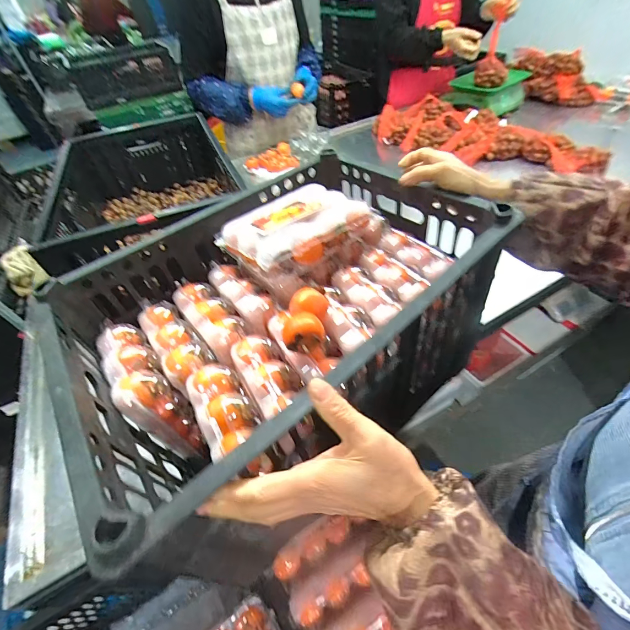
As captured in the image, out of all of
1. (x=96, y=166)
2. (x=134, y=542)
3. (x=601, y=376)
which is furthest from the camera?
(x=601, y=376)

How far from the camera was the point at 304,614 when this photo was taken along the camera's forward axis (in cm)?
45.5

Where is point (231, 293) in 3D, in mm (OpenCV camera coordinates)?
(-116, -29, 442)

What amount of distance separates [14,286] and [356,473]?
2.991 feet

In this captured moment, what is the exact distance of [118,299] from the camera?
42.2cm

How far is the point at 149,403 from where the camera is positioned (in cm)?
35.5

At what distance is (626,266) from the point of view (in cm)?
33.5

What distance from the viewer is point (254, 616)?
0.48 meters

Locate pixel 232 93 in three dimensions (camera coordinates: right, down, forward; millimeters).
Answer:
(-260, -695, 1004)

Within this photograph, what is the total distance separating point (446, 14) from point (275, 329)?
1530 mm

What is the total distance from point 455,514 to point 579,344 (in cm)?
160.5

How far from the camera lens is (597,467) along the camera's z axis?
246mm

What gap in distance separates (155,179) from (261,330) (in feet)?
2.87

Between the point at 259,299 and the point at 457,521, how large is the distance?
304 mm

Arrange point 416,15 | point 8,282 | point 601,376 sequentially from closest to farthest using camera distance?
1. point 8,282
2. point 416,15
3. point 601,376

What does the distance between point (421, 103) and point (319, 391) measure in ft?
4.92

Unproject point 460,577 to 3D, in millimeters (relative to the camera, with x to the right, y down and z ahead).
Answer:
(87, 158, 192)

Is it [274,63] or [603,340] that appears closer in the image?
[274,63]

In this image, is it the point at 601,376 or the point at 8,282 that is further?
the point at 601,376

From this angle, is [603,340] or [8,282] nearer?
[8,282]

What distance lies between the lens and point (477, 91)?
1.26 metres

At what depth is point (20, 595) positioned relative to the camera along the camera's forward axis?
0.40m

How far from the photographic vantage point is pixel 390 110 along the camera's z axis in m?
1.23
